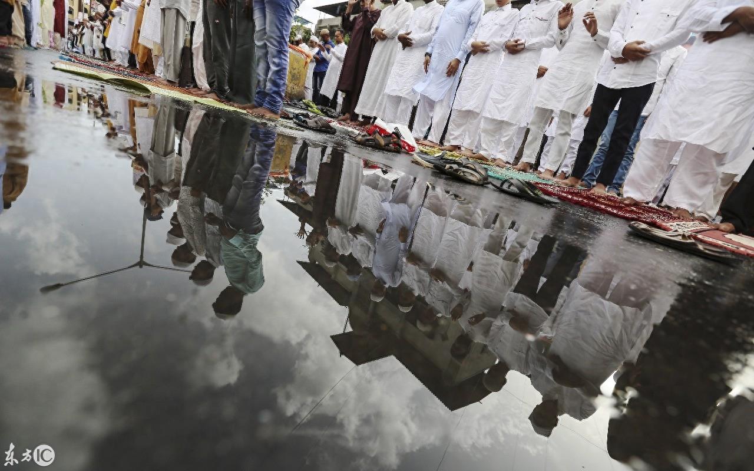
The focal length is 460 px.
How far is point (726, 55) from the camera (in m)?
2.578
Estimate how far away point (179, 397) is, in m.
0.802
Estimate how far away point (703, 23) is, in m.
2.635
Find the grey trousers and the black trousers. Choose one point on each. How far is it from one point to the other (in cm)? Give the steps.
Grey trousers: at (172, 42), depth ≈ 437.1 cm
Black trousers: at (619, 132), depth ≈ 315.5 cm
Offset in the image plane ≈ 374.1 cm
Depth offset = 437.1 − 315.5 = 121.6 cm
Straight-line distance = √(offset in the image plane² + depth offset²) = √(374.1² + 121.6²) = 393.4 cm
